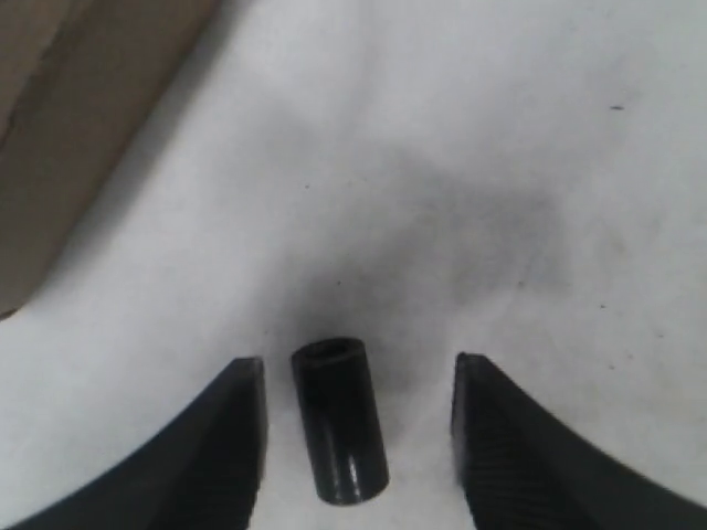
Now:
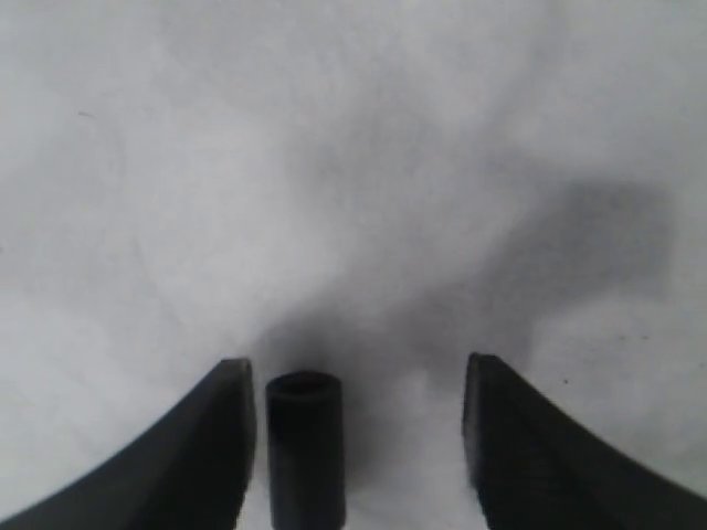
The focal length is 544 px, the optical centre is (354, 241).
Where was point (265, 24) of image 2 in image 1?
out of view
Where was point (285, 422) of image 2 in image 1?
moved
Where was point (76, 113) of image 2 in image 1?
out of view
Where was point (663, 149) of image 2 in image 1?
[93, 449]
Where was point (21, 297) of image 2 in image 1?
out of view
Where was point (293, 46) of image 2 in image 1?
out of view
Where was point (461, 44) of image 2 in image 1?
out of view
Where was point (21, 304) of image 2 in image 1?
out of view
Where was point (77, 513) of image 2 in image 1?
on the gripper
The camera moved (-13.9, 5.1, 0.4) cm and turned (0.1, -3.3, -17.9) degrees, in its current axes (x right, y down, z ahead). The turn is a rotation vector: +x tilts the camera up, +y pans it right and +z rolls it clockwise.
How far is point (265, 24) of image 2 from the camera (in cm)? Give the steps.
Same point in image 1: out of view, so can't triangulate
Depth ≈ 12.6 cm
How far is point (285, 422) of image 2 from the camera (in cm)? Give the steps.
Same point in image 1: it moved, so can't triangulate
Depth ≈ 12.2 cm
